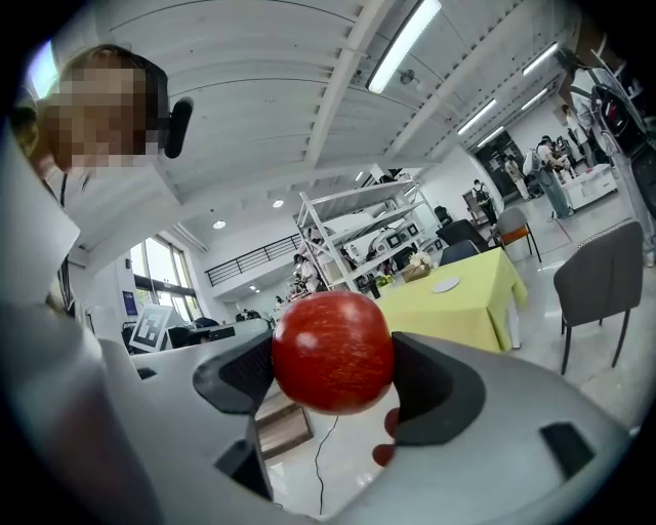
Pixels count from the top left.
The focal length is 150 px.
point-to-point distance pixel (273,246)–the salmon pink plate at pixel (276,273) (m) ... salmon pink plate not found
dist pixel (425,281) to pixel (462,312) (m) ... 0.6
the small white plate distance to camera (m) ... 0.7
